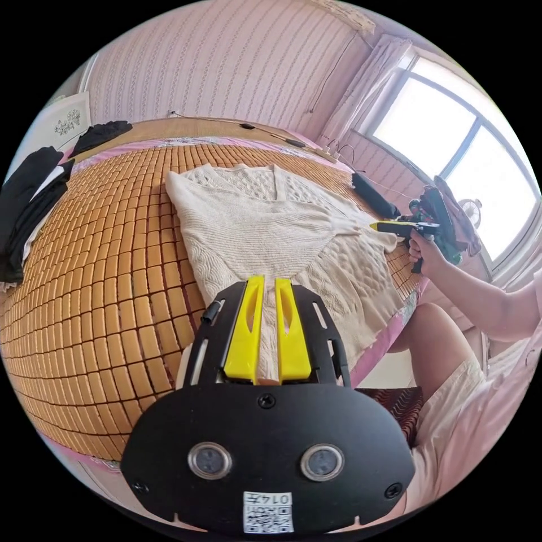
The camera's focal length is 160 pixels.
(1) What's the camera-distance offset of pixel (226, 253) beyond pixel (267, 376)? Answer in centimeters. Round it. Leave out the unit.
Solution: 7
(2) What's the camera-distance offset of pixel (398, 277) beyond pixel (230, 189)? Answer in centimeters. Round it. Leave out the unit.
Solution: 6
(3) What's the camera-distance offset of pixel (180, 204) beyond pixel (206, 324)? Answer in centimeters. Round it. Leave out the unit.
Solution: 15
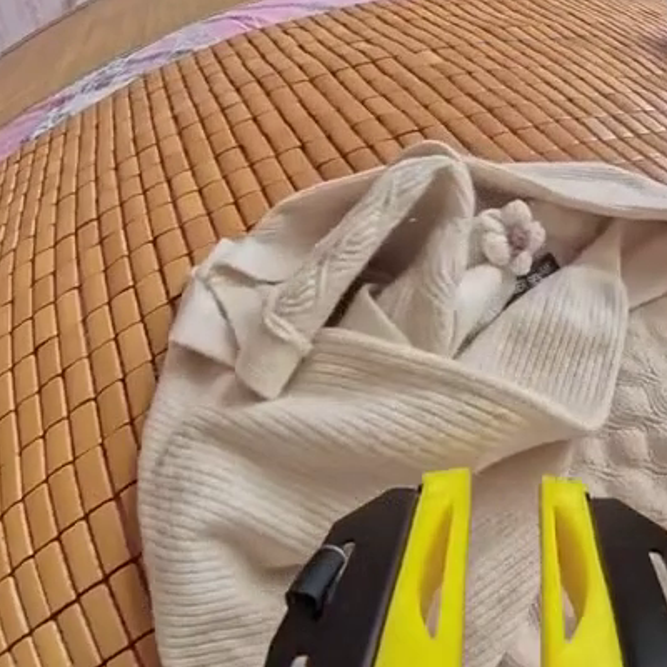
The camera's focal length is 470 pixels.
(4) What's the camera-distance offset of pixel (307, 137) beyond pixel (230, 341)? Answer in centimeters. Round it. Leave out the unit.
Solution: 14
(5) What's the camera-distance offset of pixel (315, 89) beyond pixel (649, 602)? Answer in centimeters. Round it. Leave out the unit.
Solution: 41
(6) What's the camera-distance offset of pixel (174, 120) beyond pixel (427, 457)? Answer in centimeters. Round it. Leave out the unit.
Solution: 31
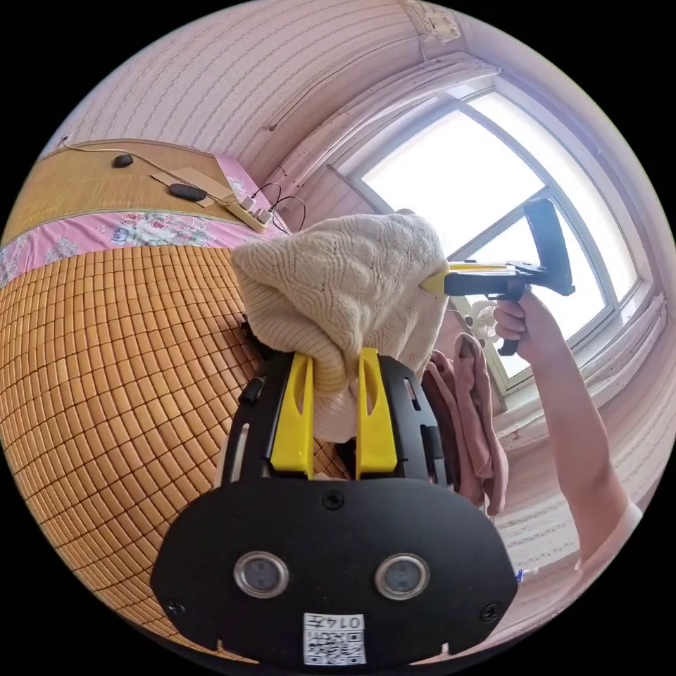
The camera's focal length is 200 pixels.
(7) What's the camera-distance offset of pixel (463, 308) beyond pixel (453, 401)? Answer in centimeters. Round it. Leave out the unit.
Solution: 70
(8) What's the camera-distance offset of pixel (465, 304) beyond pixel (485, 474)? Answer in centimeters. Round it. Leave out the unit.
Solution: 76
